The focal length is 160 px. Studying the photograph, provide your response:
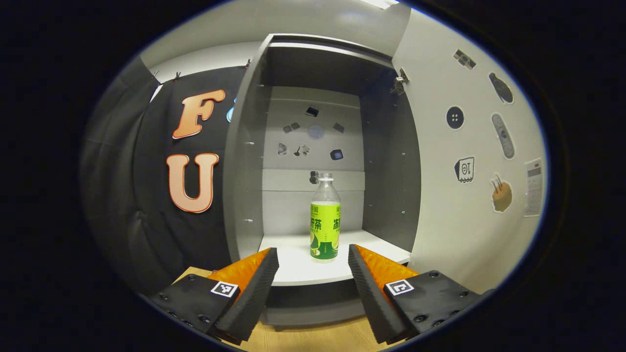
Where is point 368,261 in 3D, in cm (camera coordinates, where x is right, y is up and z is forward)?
(4.8, -8.1, 10.9)

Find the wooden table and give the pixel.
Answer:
(318,337)

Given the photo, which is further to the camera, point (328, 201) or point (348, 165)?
point (348, 165)

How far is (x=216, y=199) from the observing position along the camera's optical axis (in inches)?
22.67

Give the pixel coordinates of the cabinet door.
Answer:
(469, 161)

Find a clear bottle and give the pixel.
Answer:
(324,218)

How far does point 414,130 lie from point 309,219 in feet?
1.401

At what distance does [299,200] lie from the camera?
1.626ft

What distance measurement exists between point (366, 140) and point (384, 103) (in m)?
0.166

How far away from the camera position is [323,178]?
0.323 metres

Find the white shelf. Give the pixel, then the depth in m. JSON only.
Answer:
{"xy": [313, 266], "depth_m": 0.259}

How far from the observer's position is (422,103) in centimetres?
24.1

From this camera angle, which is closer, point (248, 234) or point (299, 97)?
point (248, 234)

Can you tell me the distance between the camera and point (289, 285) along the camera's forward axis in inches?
7.89

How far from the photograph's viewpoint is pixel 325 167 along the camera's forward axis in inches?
20.70

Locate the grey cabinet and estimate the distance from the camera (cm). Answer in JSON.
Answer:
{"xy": [246, 147], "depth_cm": 26.3}

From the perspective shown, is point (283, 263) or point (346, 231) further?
point (346, 231)

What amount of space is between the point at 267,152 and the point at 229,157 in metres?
0.308

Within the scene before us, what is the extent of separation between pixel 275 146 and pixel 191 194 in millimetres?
475

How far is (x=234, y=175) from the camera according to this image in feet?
0.664

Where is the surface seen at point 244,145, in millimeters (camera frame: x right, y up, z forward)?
(-116, 61, 244)

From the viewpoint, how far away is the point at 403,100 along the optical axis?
0.307m
